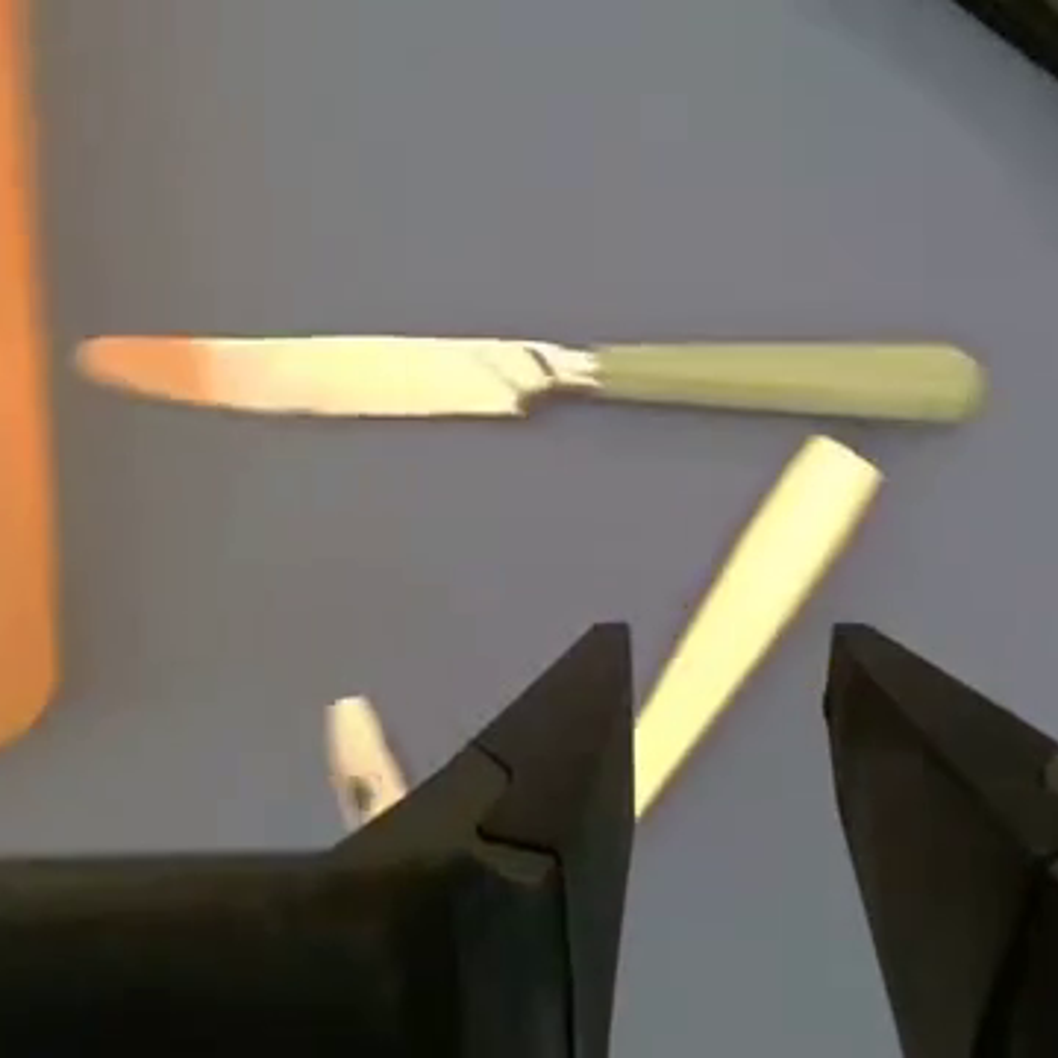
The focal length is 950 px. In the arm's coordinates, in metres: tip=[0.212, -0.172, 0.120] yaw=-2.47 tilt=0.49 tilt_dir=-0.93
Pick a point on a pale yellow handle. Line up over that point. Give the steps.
Pale yellow handle: pixel (750, 615)
Where the gripper would land: (670, 666)
Error right in the picture ≈ 0.019 m
Error up in the picture ≈ 0.012 m
Picture right, in the arm's axes = (cos(yaw), sin(yaw)) = (cos(-2.47), sin(-2.47)) = (-0.783, -0.622)
Picture up, in the arm's axes = (-sin(yaw), cos(yaw)) = (0.622, -0.783)
Move = error right × picture right + error up × picture up = 0.019 × (-0.783, -0.622) + 0.012 × (0.622, -0.783) = (-0.007, -0.021) m
New position = tip + move = (0.212, -0.172) + (-0.007, -0.021) = (0.205, -0.193) m
Distance to move = √((-0.007)² + (-0.021)²) = 0.022 m
Already lined up (within 0.02 m)? 0.022 ≥ 0.02, so no
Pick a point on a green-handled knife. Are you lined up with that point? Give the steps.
Green-handled knife: pixel (553, 374)
Where the gripper would land: (670, 666)
Error right in the picture ≈ -0.029 m
Error up in the picture ≈ 0.071 m
Picture right, in the arm's axes = (cos(yaw), sin(yaw)) = (cos(-2.47), sin(-2.47)) = (-0.783, -0.622)
Picture up, in the arm's axes = (-sin(yaw), cos(yaw)) = (0.622, -0.783)
Move = error right × picture right + error up × picture up = -0.029 × (-0.783, -0.622) + 0.071 × (0.622, -0.783) = (0.067, -0.038) m
New position = tip + move = (0.212, -0.172) + (0.067, -0.038) = (0.279, -0.210) m
Distance to move = √(0.067² + (-0.038)²) = 0.077 m
Lined up (within 0.02 m)? 0.077 ≥ 0.02, so no
